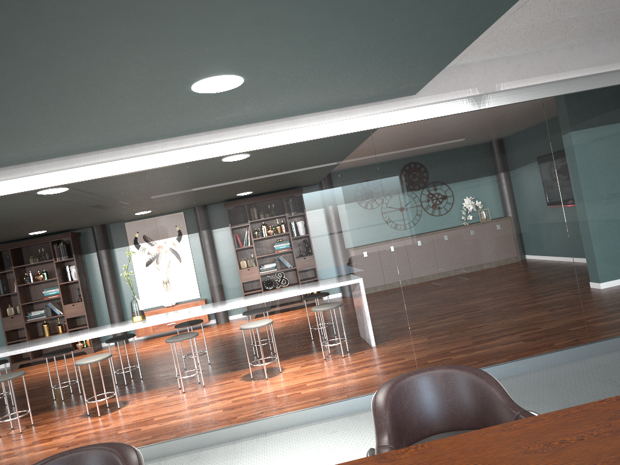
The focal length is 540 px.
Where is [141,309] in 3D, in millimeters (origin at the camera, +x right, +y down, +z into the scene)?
(-1715, 782, 5482)

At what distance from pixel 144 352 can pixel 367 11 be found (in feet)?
22.5

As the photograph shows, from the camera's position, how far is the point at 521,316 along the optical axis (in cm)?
380

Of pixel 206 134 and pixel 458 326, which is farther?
pixel 458 326

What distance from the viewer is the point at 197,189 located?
11.8 feet

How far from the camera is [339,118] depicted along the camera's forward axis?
3597 millimetres

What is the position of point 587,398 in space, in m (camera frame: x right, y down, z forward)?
(1.62, 0.97, 3.14)

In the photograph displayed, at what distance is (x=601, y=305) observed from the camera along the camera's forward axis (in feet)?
12.7

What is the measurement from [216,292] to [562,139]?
2672 mm

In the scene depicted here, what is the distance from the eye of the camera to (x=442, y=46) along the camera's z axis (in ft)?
8.63

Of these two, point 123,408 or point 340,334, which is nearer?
point 340,334

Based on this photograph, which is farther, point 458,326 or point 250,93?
point 458,326

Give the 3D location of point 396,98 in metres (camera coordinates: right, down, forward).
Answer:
(0.59, -0.91, 3.64)

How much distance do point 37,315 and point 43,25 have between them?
321 inches

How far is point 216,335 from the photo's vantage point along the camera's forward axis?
3.59 meters

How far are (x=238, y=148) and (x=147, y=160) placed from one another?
600 mm

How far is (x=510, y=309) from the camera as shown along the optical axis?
379 centimetres

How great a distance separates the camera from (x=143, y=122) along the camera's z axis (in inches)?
116

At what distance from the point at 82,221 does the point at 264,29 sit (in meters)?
6.60

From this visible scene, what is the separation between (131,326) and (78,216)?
2.50 m

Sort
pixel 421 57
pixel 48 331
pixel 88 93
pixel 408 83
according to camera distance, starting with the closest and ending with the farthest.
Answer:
pixel 88 93, pixel 421 57, pixel 408 83, pixel 48 331

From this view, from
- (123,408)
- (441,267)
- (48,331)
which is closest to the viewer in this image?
(441,267)

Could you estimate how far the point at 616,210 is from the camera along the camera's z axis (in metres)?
3.88
